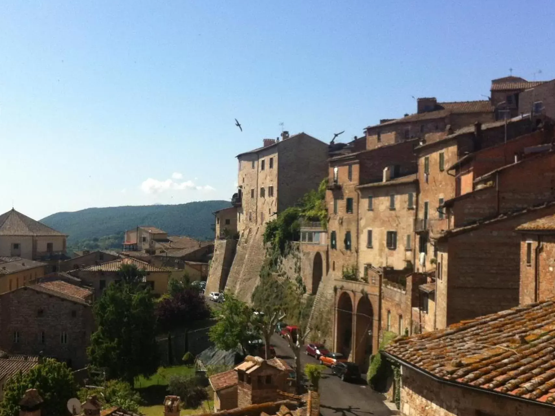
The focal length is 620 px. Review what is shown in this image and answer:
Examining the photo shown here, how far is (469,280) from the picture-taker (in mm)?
22639

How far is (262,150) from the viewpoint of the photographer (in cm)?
7197

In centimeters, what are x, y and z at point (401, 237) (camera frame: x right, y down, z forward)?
(781, 188, 3888)

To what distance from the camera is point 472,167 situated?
28.7 meters

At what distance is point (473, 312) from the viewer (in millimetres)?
22847

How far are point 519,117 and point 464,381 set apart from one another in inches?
1126

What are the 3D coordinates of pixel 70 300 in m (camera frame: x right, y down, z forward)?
(-15.64, 6.99, 45.98)

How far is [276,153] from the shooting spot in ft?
223

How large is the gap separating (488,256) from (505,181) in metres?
2.97

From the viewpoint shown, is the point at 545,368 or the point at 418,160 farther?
the point at 418,160

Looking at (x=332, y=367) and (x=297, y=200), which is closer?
(x=332, y=367)

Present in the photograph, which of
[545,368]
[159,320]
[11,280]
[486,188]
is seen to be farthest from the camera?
[11,280]

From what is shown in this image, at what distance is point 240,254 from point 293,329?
31.5m

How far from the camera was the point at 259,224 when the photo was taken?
6928 cm

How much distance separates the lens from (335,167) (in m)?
48.6

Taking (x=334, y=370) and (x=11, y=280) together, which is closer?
(x=334, y=370)

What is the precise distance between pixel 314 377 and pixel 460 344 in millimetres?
3923

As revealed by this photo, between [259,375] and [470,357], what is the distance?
14.2 feet

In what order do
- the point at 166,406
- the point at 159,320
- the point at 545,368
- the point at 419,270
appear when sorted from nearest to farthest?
1. the point at 545,368
2. the point at 166,406
3. the point at 419,270
4. the point at 159,320

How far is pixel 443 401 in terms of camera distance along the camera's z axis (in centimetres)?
905

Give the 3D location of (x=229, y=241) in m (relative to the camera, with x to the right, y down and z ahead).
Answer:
(-5.87, 4.09, 75.16)

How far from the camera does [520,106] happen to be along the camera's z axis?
49346mm

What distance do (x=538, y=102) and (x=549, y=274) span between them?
33.0 meters
